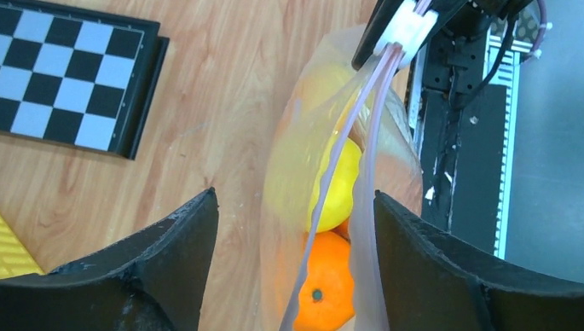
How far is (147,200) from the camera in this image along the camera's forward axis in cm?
41.8

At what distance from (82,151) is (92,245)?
0.355ft

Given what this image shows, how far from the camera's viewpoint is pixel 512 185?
422mm

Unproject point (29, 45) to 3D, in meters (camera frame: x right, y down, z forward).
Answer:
(-0.296, -0.135, 0.411)

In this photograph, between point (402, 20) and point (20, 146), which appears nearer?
point (402, 20)

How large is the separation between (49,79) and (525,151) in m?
0.551

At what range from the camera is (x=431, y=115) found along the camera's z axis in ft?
1.439

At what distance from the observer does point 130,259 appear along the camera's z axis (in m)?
0.080

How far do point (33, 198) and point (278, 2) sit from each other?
1.214ft

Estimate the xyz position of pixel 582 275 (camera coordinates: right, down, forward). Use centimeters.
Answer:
(32.4, 12.3, 40.4)

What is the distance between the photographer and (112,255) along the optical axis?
83mm

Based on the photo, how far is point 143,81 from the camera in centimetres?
41.2

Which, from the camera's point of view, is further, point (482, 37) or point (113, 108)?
point (482, 37)

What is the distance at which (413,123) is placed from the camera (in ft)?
1.431

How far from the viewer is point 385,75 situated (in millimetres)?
120

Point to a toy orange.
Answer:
(323, 295)

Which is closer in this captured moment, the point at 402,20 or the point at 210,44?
the point at 402,20

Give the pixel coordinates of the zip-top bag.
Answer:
(288, 158)
